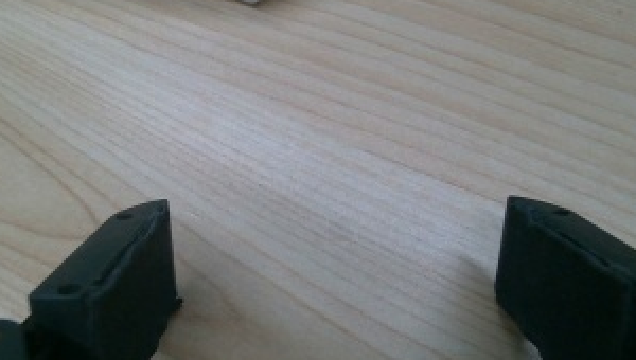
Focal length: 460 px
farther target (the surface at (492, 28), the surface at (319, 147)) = surface at (492, 28)
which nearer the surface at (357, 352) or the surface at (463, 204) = surface at (357, 352)
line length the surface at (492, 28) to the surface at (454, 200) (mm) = 68
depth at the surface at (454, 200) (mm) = 120
